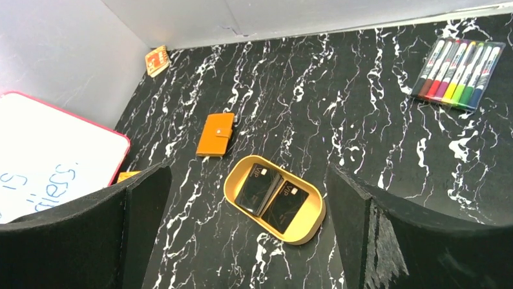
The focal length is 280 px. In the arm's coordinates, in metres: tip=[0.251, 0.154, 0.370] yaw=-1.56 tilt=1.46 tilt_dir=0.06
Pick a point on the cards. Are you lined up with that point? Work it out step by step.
Cards: pixel (287, 207)
Going straight down, the gripper lands at: (352, 264)
Offset right in the picture: about -0.095 m
Offset up in the picture: about 0.100 m
Picture right, in the arm's axes = (cos(yaw), sin(yaw)) = (cos(-1.56), sin(-1.56)) = (0.011, -1.000)
Picture up, in the arm's axes = (-sin(yaw), cos(yaw)) = (1.000, 0.011)
Move = offset right * picture right + offset up * picture up = -0.095 * (0.011, -1.000) + 0.100 * (1.000, 0.011) = (0.099, 0.096) m
Goal = tip + move = (0.251, 0.154) + (0.099, 0.096) = (0.350, 0.250) m
Length of the move = sqrt(0.099^2 + 0.096^2) = 0.138 m
Lined up (within 0.02 m)? 0.138 >= 0.02, so no
